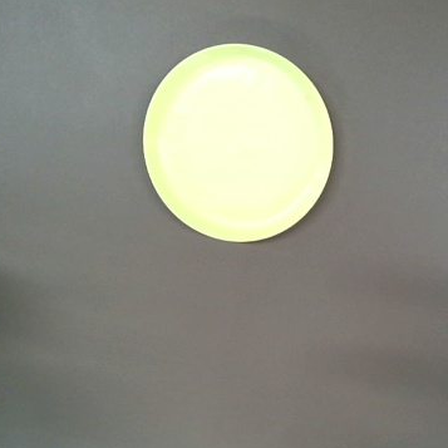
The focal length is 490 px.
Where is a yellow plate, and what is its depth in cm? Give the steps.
Pixel: (239, 127)
Edge pixels: (168, 73), (307, 211)
Size in the image = √((307 − 168)² + (211 − 73)²) = 196 px
Physical size ≈ 18.6 cm
Depth = focal length × physical size / size in the image = 490 × 18.6 / 196 = 46.5 cm
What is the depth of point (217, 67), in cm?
46.1
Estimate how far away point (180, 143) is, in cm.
48.2
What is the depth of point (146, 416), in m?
0.575
